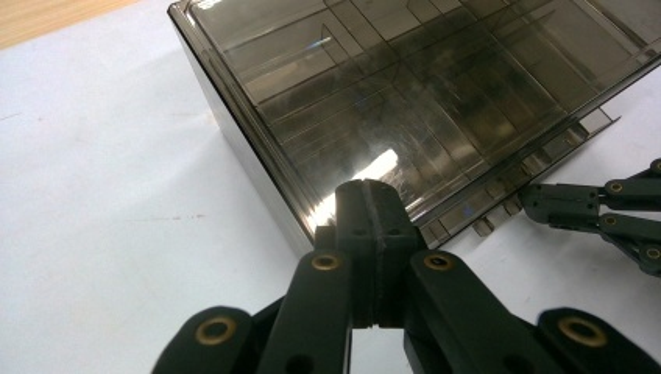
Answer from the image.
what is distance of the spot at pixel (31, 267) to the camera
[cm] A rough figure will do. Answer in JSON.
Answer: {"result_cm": 19}
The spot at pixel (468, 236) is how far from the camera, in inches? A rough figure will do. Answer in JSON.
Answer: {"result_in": 9}
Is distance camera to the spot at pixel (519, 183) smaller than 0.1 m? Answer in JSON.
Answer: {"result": false}
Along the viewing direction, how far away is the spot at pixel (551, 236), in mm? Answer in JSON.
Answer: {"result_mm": 230}
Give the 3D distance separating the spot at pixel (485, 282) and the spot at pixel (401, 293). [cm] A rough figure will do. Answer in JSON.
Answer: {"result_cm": 16}
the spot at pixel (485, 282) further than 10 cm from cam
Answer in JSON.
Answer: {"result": true}
